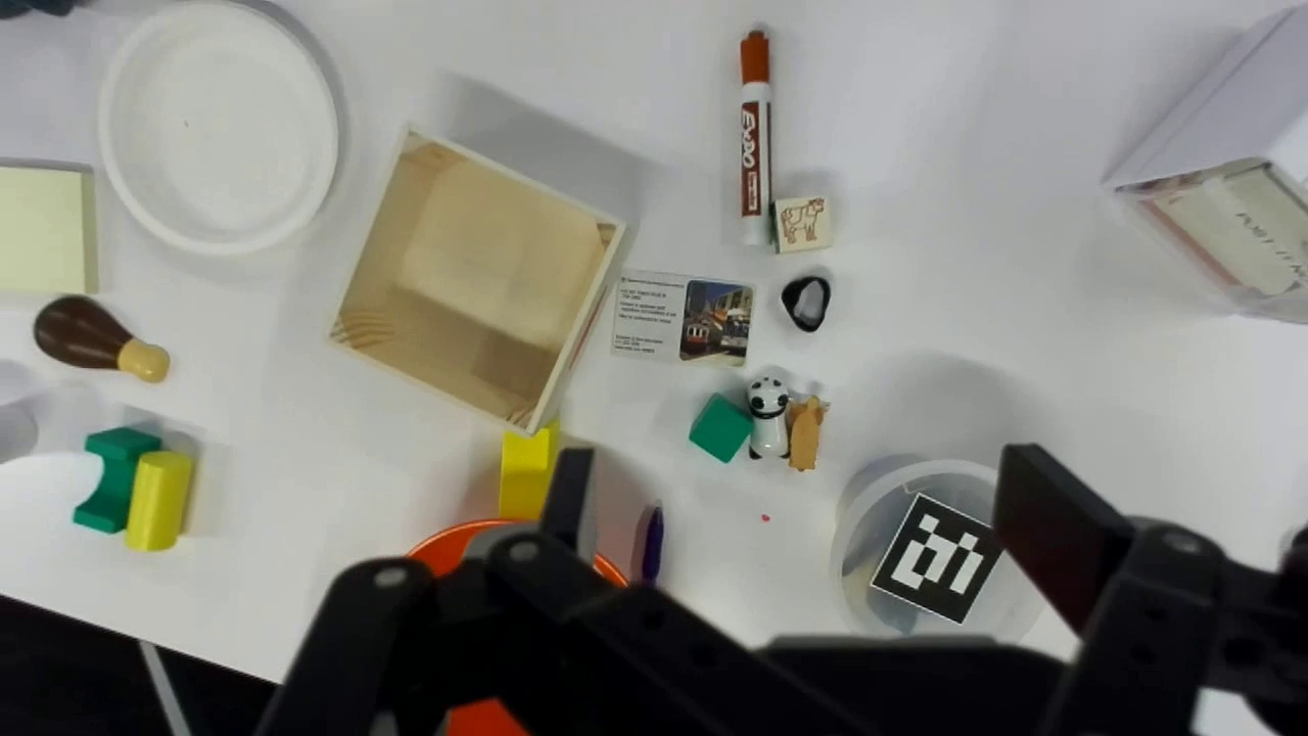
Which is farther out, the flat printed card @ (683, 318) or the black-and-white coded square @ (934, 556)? flat printed card
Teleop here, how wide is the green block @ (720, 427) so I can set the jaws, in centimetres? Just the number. 3
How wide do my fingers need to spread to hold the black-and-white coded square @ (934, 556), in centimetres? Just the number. 6
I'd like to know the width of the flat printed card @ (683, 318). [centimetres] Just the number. 5
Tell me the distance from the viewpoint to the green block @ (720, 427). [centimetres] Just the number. 46
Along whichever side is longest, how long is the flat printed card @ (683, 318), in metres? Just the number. 0.09
